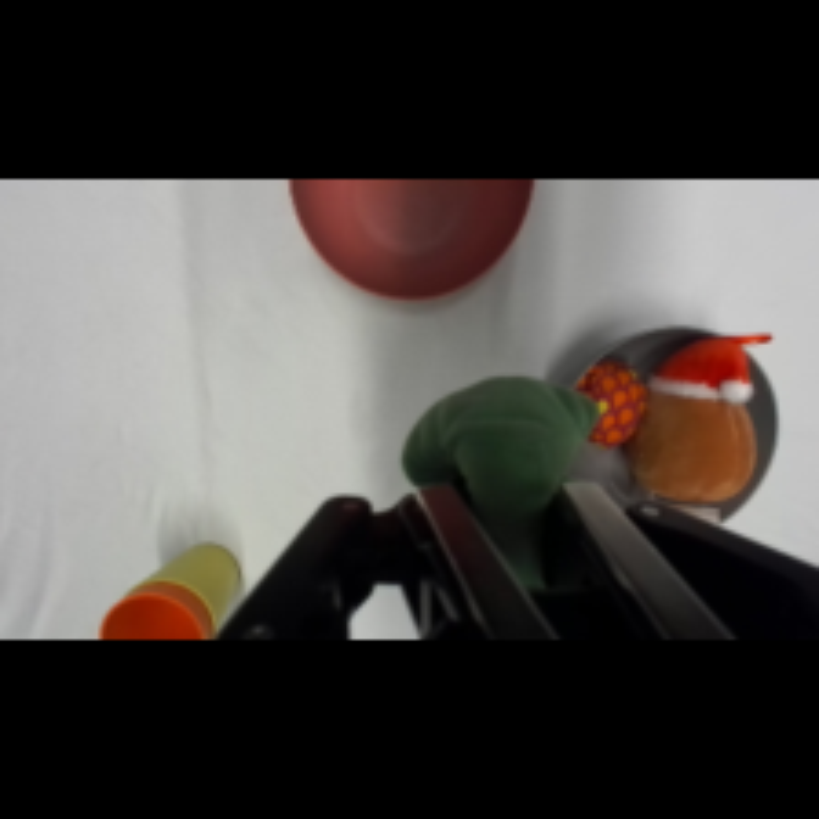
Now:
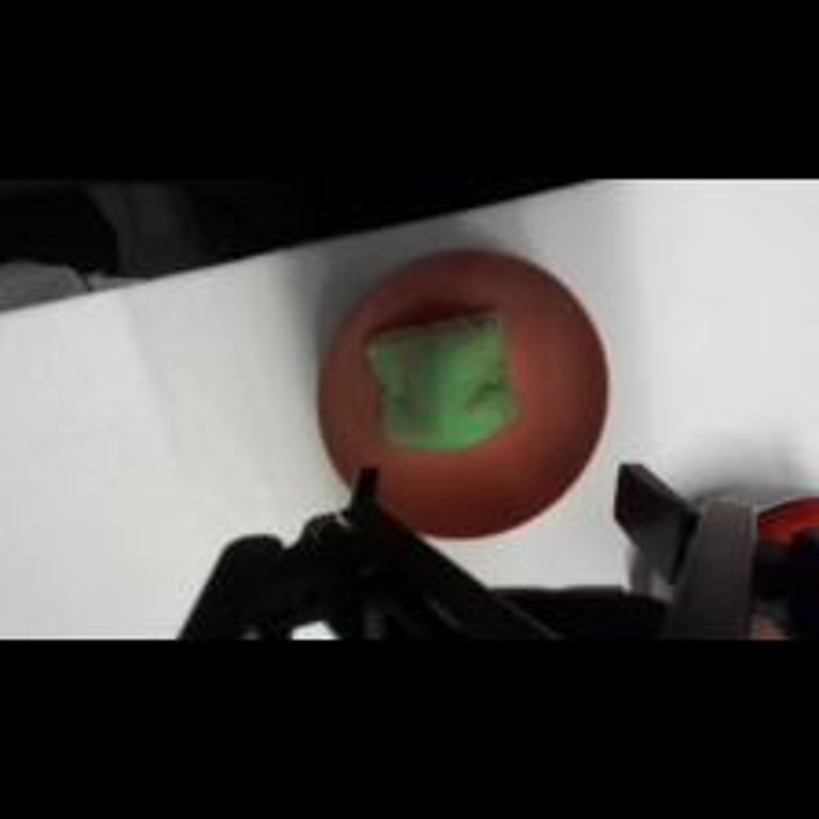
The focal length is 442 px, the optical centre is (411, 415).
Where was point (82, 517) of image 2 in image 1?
[87, 246]
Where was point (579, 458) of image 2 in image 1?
[500, 251]
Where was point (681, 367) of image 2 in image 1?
[615, 225]
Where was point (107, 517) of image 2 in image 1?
[107, 251]
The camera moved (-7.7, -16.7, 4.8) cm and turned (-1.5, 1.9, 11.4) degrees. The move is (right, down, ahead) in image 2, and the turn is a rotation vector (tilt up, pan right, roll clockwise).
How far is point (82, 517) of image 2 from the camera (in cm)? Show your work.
In image 1: (87, 246)
Lens distortion: small
Without the rotation = (87, 246) rotated by (1.5, -1.9, -11.4) degrees = (32, 300)
Shift in y = 300 - 517 = -217 px
Pixels from centre = 300 - 415 = -115 px
Depth = (focal length * move down - pixels from centre * move ahead) / shift = (442 * (-16.7) - (-115) * 4.8) / (-217) = (-7381.4 - (-552)) / (-217) = -6829.4 / (-217) = 31.5 cm
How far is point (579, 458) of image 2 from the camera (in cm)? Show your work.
In image 1: (500, 251)
Lens distortion: small
Without the rotation = (500, 251) rotated by (1.5, -1.9, -11.4) degrees = (450, 226)
Shift in y = 226 - 458 = -232 px
Pixels from centre = 226 - 415 = -189 px
Depth = (focal length * move down - pixels from centre * move ahead) / shift = (442 * (-16.7) - (-189) * 4.8) / (-232) = (-7381.4 - (-907.2)) / (-232) = -6474.2 / (-232) = 27.9 cm
